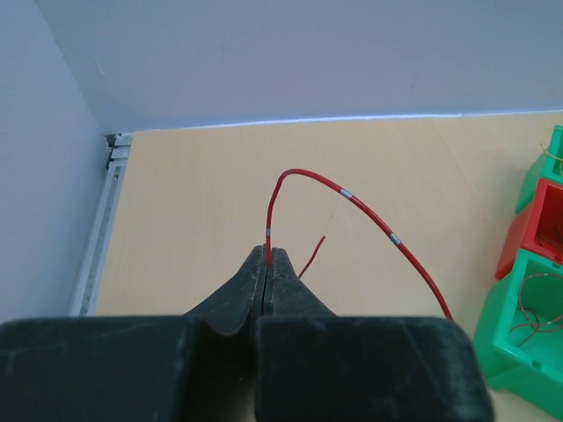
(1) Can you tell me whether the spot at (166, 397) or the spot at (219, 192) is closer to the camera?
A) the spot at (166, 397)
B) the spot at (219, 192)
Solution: A) the spot at (166, 397)
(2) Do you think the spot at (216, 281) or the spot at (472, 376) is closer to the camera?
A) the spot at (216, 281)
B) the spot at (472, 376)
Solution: B) the spot at (472, 376)
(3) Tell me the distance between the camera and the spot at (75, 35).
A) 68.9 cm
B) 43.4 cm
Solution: B) 43.4 cm
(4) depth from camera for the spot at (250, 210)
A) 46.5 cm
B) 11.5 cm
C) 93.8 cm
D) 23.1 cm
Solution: A) 46.5 cm
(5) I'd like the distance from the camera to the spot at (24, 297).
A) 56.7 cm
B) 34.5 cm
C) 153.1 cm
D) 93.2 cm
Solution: B) 34.5 cm
